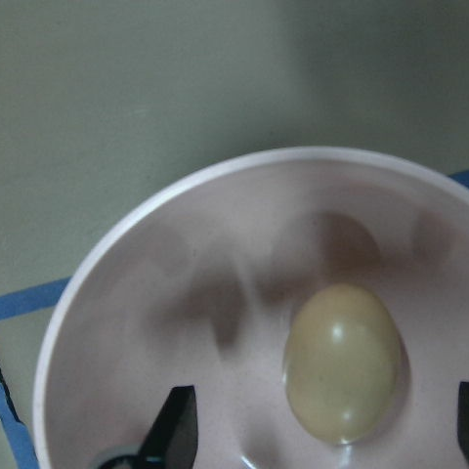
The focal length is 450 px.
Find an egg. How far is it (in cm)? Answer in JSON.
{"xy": [343, 346], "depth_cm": 15.4}
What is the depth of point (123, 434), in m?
0.151
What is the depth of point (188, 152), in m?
0.181
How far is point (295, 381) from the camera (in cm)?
15.9
